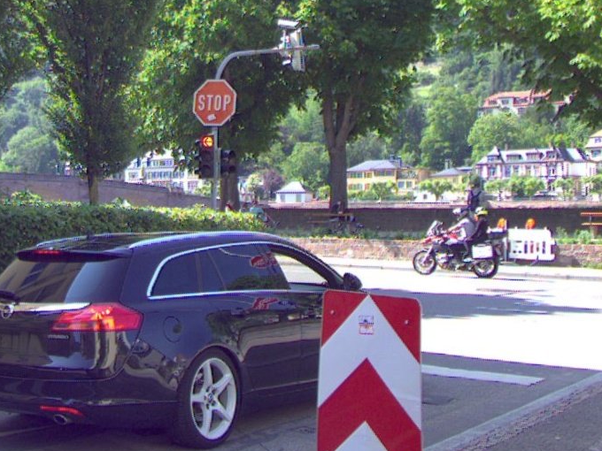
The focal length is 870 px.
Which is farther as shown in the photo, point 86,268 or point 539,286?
point 539,286

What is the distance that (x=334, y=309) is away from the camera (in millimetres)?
3851

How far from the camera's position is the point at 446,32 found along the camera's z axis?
104 ft

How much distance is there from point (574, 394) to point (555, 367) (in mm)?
1990

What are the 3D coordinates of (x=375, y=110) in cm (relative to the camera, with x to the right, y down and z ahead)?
(289, -460, 3801)

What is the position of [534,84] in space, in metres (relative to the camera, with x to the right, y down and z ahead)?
(7.99, -4.87, 33.93)

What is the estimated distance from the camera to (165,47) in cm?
3391

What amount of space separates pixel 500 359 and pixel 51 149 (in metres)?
11.2

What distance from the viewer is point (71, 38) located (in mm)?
17940

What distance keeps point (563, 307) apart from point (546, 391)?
25.0 feet

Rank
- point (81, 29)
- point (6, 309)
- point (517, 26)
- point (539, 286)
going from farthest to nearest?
point (517, 26)
point (539, 286)
point (81, 29)
point (6, 309)

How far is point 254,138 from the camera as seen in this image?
128ft

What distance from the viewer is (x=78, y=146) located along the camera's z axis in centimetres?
1803

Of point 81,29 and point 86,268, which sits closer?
point 86,268

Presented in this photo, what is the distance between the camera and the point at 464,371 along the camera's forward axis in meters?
9.31

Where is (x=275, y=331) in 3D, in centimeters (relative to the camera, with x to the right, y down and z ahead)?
(-12, 43, 381)

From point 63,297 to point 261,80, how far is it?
3711 centimetres

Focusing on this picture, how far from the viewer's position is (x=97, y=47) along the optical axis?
1797 centimetres

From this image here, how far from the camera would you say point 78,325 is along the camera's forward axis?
535cm

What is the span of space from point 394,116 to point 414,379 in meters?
30.4

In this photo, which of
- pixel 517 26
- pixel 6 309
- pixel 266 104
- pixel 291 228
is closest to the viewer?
pixel 6 309

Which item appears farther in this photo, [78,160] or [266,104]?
[266,104]

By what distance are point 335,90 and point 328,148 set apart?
7.71ft
